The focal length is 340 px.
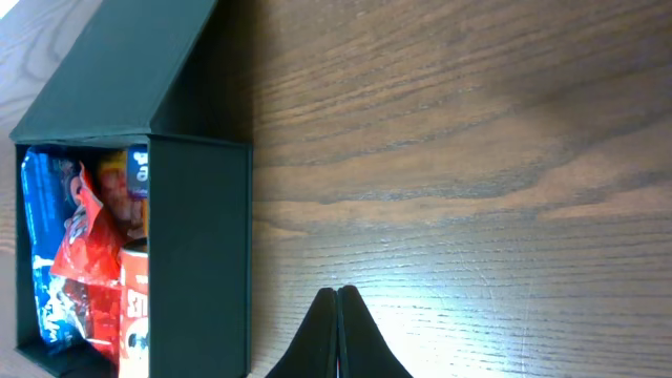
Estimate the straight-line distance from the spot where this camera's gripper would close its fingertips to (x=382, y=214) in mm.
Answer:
117

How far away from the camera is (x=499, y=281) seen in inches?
6.88

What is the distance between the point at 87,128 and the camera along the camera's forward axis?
0.222 metres

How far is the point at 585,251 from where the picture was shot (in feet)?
0.513

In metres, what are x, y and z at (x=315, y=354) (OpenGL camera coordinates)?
(-0.003, -0.030, -0.062)

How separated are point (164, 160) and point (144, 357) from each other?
130mm

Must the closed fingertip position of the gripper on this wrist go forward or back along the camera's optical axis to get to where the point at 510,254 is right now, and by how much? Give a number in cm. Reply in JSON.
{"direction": "forward", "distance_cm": 7.7}

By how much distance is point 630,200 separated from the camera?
14.8 centimetres

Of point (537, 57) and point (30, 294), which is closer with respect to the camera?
point (537, 57)

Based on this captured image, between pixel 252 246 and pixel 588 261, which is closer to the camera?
pixel 588 261

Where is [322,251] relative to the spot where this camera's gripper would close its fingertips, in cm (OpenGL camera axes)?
(-0.6, -0.8, -13.3)

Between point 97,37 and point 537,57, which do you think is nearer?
point 537,57

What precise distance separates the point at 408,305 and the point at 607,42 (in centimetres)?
16.2

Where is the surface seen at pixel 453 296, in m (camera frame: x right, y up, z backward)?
(0.066, -0.060, -0.187)

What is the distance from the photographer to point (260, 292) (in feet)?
0.840

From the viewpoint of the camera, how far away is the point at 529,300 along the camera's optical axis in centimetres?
16.8

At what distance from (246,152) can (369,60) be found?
108 millimetres

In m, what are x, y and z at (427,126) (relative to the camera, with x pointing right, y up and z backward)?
(0.053, 0.034, -0.192)

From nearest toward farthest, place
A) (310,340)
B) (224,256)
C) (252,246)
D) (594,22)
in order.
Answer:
(310,340), (594,22), (224,256), (252,246)

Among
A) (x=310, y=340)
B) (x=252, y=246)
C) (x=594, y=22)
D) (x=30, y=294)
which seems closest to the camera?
(x=310, y=340)

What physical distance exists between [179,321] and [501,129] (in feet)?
0.704

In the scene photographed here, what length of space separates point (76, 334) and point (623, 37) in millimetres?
419

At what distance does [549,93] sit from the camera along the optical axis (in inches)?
6.38

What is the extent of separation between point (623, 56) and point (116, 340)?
36.4 centimetres

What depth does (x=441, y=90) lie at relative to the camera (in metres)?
0.187

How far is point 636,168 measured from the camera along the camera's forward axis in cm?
14.7

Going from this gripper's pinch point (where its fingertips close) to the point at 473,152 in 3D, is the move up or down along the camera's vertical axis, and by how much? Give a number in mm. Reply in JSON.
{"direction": "up", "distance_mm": 53}
